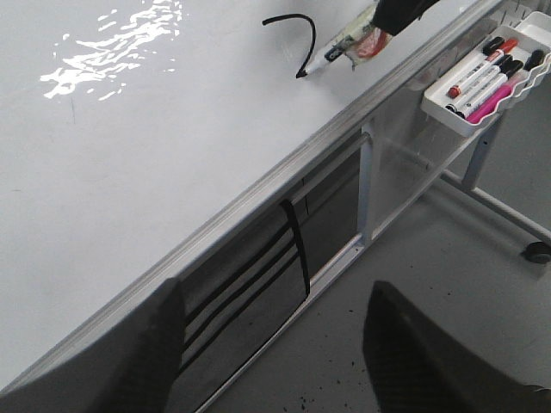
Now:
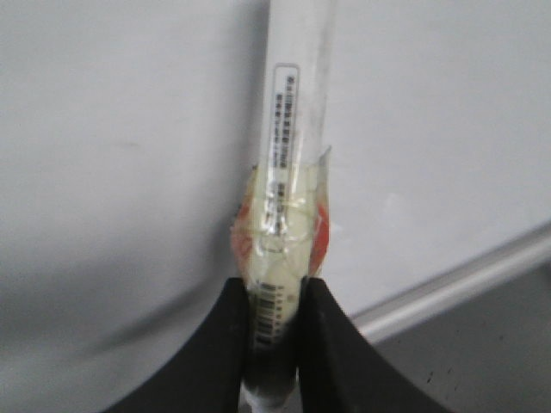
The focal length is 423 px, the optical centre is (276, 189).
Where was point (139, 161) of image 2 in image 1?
[20, 198]
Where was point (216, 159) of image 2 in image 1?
[58, 187]
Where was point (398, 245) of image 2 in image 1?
[186, 204]
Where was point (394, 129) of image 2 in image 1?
[147, 147]
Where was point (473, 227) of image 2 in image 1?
[227, 183]
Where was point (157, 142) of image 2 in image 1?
[26, 187]
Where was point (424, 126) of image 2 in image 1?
[164, 141]
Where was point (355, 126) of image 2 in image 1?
[124, 152]
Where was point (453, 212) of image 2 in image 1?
[209, 178]
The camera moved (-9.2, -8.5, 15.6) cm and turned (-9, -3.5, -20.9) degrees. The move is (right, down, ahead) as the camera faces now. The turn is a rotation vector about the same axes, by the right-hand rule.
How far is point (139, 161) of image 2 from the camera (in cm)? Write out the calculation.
Same point in image 1: (20, 198)
Lens distortion: small
With the camera's turn undone = (20, 198) rotated by (9, 3.5, 20.9) degrees = (73, 46)
Shift in y = 46 - 161 = -115 px
Pixels from centre = 46 - 189 = -143 px
Depth = (focal length × move down - pixels from centre × move ahead) / shift = (423 × (-8.5) - (-143) × 15.6) / (-115) = (-3595.5 - (-2230.8)) / (-115) = -1364.7 / (-115) = 11.9 cm
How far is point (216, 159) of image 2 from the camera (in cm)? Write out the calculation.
Same point in image 1: (58, 187)
Lens distortion: small
With the camera's turn undone = (58, 187) rotated by (9, 3.5, 20.9) degrees = (111, 49)
Shift in y = 49 - 159 = -110 px
Pixels from centre = 49 - 189 = -140 px
Depth = (focal length × move down - pixels from centre × move ahead) / shift = (423 × (-8.5) - (-140) × 15.6) / (-110) = (-3595.5 - (-2184)) / (-110) = -1411.5 / (-110) = 12.8 cm
